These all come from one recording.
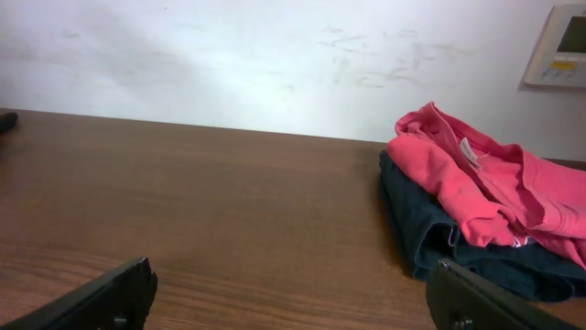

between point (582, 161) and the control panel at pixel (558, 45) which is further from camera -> point (582, 161)
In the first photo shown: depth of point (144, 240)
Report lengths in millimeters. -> 345
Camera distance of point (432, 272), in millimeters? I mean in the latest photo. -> 94
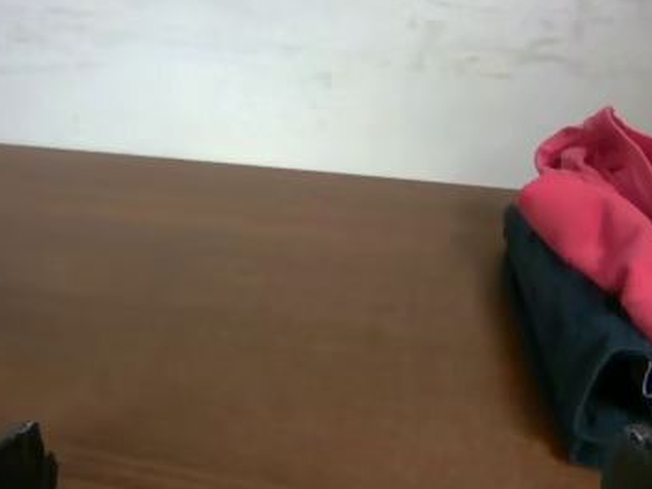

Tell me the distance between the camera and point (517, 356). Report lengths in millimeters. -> 388
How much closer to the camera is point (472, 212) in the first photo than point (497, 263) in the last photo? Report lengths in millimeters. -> 198
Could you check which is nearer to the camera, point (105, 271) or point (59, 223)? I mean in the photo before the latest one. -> point (105, 271)
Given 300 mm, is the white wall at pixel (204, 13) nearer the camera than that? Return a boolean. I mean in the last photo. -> False
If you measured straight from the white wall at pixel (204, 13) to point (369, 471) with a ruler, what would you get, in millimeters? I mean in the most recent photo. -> 451
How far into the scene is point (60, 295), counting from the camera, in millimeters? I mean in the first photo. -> 279
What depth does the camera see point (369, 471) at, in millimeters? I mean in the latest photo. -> 306
